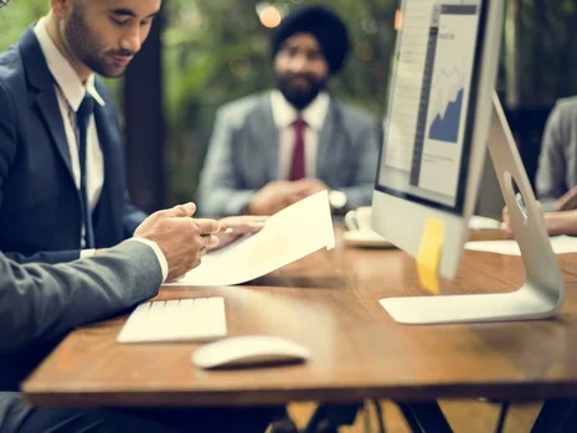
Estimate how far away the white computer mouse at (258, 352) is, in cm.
101.0
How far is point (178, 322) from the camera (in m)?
1.22
